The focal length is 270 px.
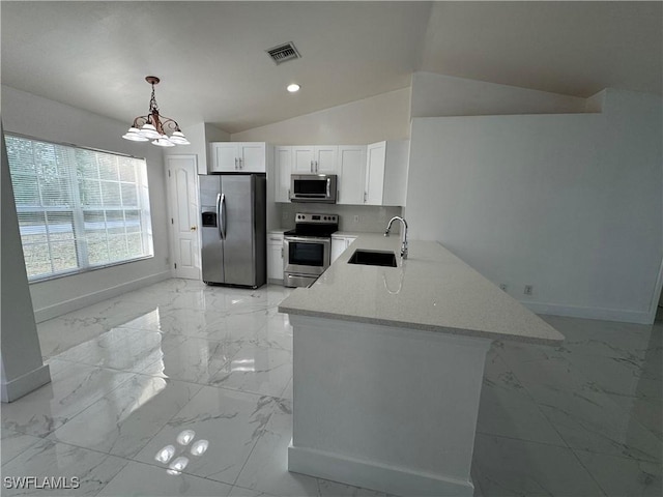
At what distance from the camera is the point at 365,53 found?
2.85 m

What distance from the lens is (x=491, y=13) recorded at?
2.20 metres

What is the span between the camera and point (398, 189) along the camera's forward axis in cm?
385

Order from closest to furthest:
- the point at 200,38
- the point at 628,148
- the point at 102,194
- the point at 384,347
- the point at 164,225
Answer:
the point at 384,347 < the point at 200,38 < the point at 628,148 < the point at 102,194 < the point at 164,225

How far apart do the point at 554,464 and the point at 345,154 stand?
3.80 meters

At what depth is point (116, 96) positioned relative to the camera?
9.99 feet

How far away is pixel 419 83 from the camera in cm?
338

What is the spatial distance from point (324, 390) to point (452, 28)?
3097 mm

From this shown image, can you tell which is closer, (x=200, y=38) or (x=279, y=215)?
(x=200, y=38)

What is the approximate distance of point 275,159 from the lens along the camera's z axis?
14.1 ft

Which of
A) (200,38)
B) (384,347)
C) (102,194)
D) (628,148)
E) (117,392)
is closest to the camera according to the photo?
(384,347)

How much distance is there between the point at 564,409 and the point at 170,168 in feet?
17.8

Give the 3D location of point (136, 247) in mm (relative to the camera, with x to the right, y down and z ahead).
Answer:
(-2949, -8, 4125)

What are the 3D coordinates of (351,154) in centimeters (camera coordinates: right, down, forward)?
(30, -140, 407)

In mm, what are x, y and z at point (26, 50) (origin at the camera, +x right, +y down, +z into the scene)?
(-2431, -1580, 2176)

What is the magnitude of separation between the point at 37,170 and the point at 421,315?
403 cm

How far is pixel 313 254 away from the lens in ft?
13.5

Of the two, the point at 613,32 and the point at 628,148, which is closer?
the point at 613,32

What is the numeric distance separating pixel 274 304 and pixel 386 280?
2.31 meters

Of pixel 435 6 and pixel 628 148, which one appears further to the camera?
pixel 628 148

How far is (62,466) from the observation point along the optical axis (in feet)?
4.54

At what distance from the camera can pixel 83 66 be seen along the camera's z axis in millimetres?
2480

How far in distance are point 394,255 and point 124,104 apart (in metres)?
3.57
